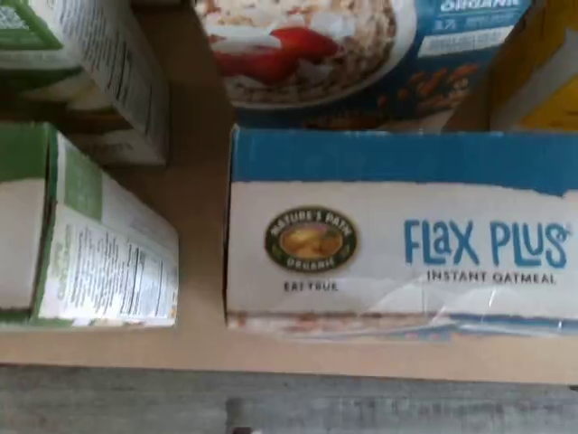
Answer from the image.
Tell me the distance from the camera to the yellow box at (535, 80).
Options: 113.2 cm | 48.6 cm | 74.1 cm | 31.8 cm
31.8 cm
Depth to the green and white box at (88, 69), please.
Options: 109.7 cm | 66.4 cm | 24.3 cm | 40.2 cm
24.3 cm
